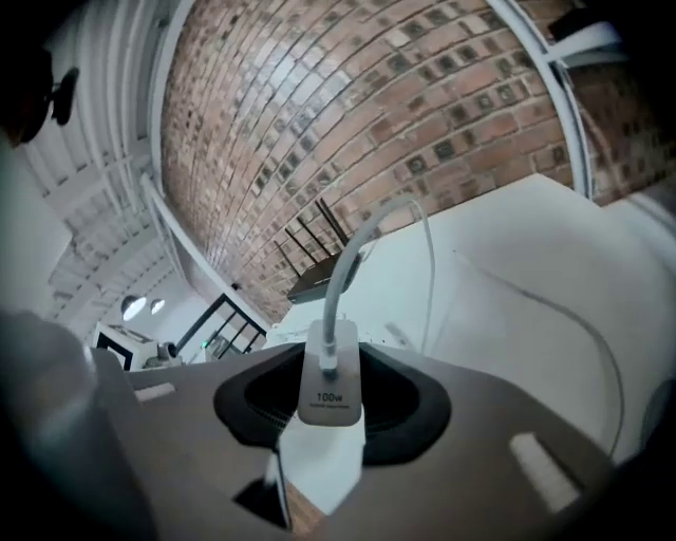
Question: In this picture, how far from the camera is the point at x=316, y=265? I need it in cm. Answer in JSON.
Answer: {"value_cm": 59.6}

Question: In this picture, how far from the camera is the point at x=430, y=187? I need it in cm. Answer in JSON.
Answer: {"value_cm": 36.7}

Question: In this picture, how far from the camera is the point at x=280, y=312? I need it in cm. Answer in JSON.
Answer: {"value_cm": 146.8}

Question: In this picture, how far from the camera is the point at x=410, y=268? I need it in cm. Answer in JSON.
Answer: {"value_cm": 30.4}

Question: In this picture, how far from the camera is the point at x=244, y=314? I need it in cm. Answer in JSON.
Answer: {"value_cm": 156.8}

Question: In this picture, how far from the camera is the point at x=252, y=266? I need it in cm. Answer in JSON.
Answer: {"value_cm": 110.4}

